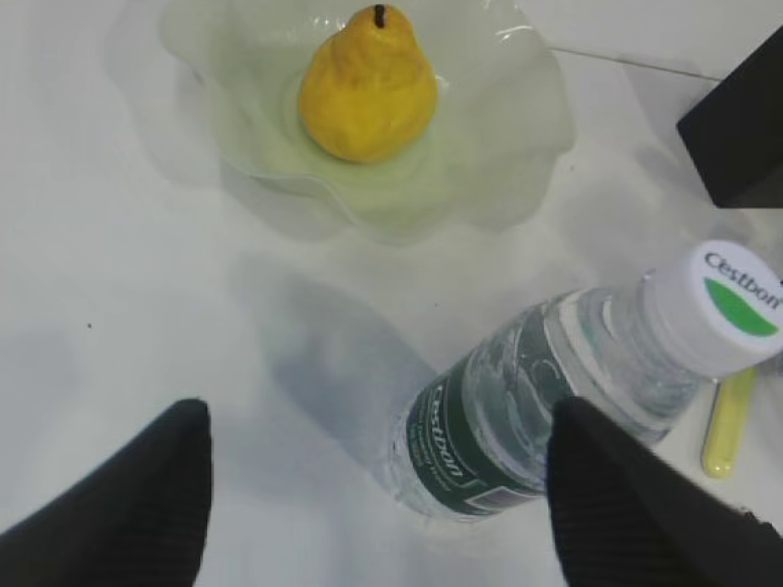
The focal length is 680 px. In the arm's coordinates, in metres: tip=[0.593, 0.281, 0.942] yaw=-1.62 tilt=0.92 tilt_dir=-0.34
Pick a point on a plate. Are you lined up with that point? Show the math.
Plate: at (519, 124)
Where the gripper would land if it went straight down: (212, 553)
Offset right in the image ≈ 0.144 m
Offset up in the image ≈ 0.234 m
Image right, in the arm's axes = (cos(yaw), sin(yaw)) = (cos(-1.62), sin(-1.62)) = (-0.049, -0.999)
Image up, in the arm's axes = (-sin(yaw), cos(yaw)) = (0.999, -0.049)
Move = offset right × image right + offset up × image up = 0.144 × (-0.049, -0.999) + 0.234 × (0.999, -0.049) = (0.227, -0.155) m
Target = tip + move = (0.593, 0.281) + (0.227, -0.155) = (0.820, 0.126) m
Distance to move = √(0.227² + (-0.155)²) = 0.275 m
Lined up (within 0.02 m)? 0.275 ≥ 0.02, so no
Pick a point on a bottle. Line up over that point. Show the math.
Bottle: at (576, 373)
Where the gripper would land if it went straight down: (212, 553)
Offset right in the image ≈ 0.077 m
Offset up in the image ≈ 0.039 m
Image right, in the arm's axes = (cos(yaw), sin(yaw)) = (cos(-1.62), sin(-1.62)) = (-0.049, -0.999)
Image up, in the arm's axes = (-sin(yaw), cos(yaw)) = (0.999, -0.049)
Move = offset right × image right + offset up × image up = 0.077 × (-0.049, -0.999) + 0.039 × (0.999, -0.049) = (0.035, -0.079) m
Target = tip + move = (0.593, 0.281) + (0.035, -0.079) = (0.628, 0.202) m
Distance to move = √(0.035² + (-0.079)²) = 0.086 m
Lined up before the move (within 0.02 m)? 0.086 ≥ 0.02, so no
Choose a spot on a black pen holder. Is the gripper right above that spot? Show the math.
Black pen holder: at (764, 133)
Where the gripper would land if it went straight down: (212, 553)
Offset right in the image ≈ 0.304 m
Offset up in the image ≈ 0.255 m
Image right, in the arm's axes = (cos(yaw), sin(yaw)) = (cos(-1.62), sin(-1.62)) = (-0.049, -0.999)
Image up, in the arm's axes = (-sin(yaw), cos(yaw)) = (0.999, -0.049)
Move = offset right × image right + offset up × image up = 0.304 × (-0.049, -0.999) + 0.255 × (0.999, -0.049) = (0.240, -0.316) m
Target = tip + move = (0.593, 0.281) + (0.240, -0.316) = (0.833, -0.035) m
Distance to move = √(0.240² + (-0.316)²) = 0.397 m
Lined up (within 0.02 m)? 0.397 ≥ 0.02, so no
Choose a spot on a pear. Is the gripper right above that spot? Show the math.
Pear: at (366, 87)
Where the gripper would land if it went straight down: (212, 553)
Offset right in the image ≈ 0.039 m
Offset up in the image ≈ 0.204 m
Image right, in the arm's axes = (cos(yaw), sin(yaw)) = (cos(-1.62), sin(-1.62)) = (-0.049, -0.999)
Image up, in the arm's axes = (-sin(yaw), cos(yaw)) = (0.999, -0.049)
Move = offset right × image right + offset up × image up = 0.039 × (-0.049, -0.999) + 0.204 × (0.999, -0.049) = (0.202, -0.049) m
Target = tip + move = (0.593, 0.281) + (0.202, -0.049) = (0.795, 0.232) m
Distance to move = √(0.202² + (-0.049)²) = 0.208 m
Lined up (within 0.02 m)? 0.208 ≥ 0.02, so no
